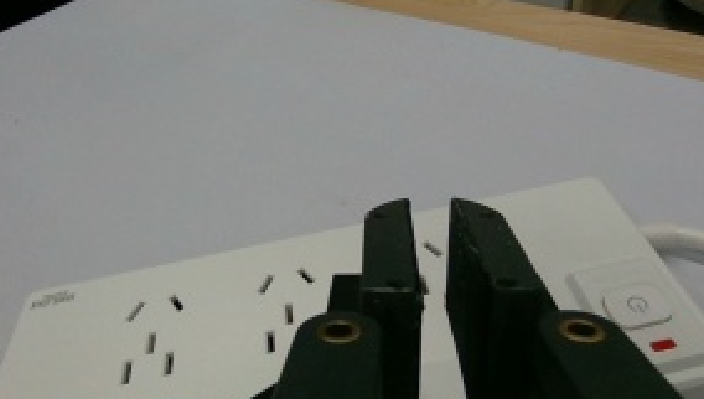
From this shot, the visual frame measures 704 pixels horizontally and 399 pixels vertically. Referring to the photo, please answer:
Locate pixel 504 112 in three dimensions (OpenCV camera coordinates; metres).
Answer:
(0.079, -0.045, 0.275)

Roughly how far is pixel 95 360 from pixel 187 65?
0.790 ft

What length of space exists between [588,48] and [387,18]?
0.14 metres

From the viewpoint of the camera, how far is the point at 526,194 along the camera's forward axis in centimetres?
19.6

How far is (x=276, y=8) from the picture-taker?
0.42 metres

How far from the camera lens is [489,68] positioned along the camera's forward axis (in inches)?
12.21

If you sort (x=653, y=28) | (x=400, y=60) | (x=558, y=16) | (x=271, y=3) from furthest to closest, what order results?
(x=271, y=3), (x=558, y=16), (x=653, y=28), (x=400, y=60)

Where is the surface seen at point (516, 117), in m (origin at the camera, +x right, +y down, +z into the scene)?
(0.084, -0.042, 0.272)

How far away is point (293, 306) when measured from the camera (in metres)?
0.17

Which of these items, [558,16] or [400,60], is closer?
[400,60]

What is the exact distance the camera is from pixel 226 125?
0.997ft

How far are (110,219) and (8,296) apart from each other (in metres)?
0.05

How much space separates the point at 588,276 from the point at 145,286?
0.481 feet

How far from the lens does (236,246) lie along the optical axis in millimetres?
231

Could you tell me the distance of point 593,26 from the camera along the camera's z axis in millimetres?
371

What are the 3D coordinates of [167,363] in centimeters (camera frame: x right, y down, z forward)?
(-5.6, 5.0, 16.5)

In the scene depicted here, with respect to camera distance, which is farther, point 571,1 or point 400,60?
point 571,1

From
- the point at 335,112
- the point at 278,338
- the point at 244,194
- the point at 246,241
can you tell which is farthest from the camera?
the point at 335,112

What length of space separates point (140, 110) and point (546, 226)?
25.0 centimetres

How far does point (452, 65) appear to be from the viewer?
0.32m

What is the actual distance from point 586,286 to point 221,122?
0.22 metres

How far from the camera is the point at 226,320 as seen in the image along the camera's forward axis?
17.2 centimetres
